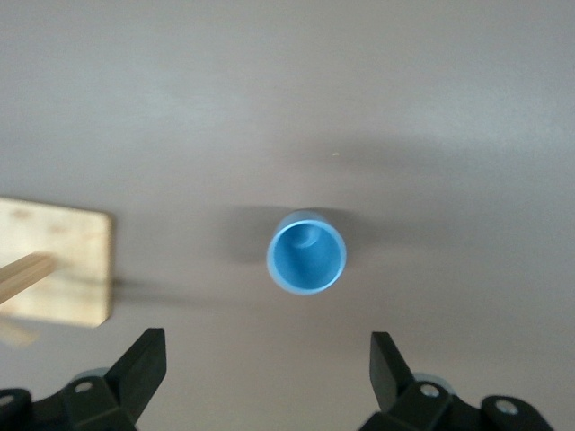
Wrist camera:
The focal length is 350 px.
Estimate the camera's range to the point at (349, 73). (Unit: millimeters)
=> That's 414 mm.
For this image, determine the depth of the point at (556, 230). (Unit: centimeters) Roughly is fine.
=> The camera is 47 cm from the point at (556, 230).
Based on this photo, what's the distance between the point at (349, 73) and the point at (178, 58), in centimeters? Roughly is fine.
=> Roughly 20 cm.
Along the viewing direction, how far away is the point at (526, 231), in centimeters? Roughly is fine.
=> 47 cm or so.
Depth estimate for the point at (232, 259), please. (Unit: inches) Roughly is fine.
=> 18 in or so.
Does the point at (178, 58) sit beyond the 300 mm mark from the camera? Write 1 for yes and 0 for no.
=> 1
